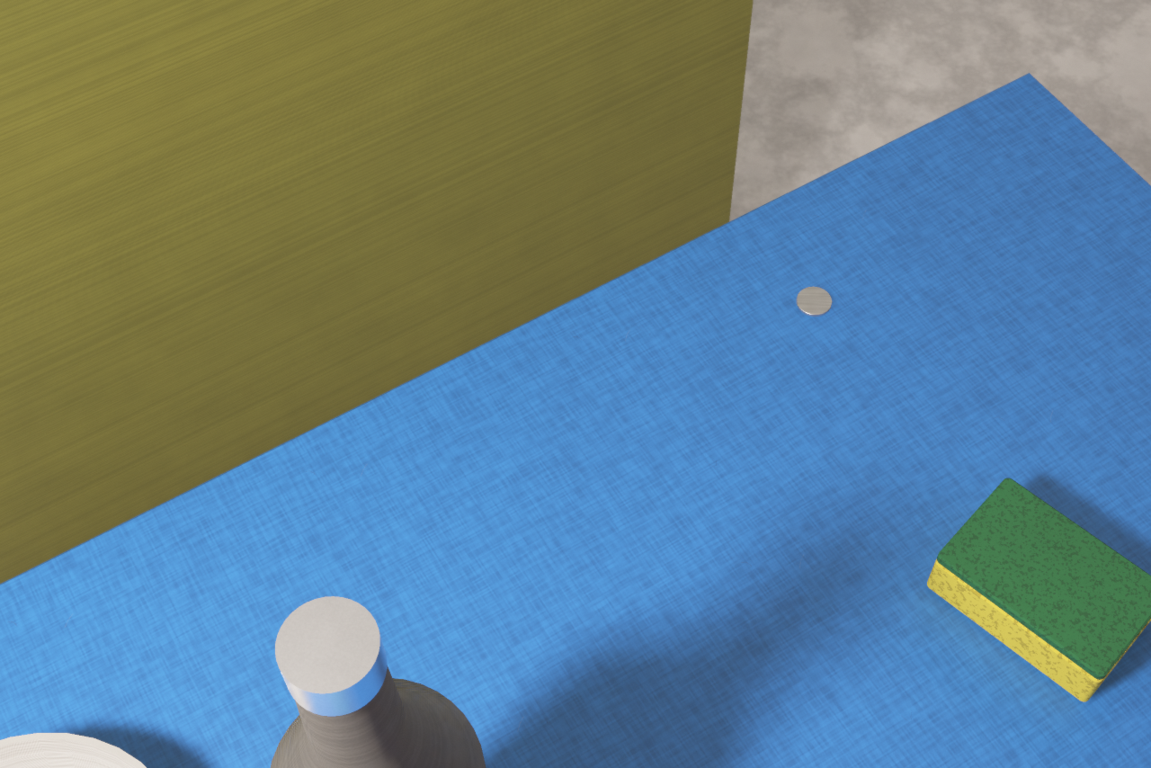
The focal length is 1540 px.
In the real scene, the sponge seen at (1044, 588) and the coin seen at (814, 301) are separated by 8.6 in, point to point.
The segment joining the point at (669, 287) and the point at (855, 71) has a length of 44.5 in.
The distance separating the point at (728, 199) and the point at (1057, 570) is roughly 30.6 in.
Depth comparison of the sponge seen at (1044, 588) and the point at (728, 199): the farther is the point at (728, 199).
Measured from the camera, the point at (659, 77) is 50.1 in away.
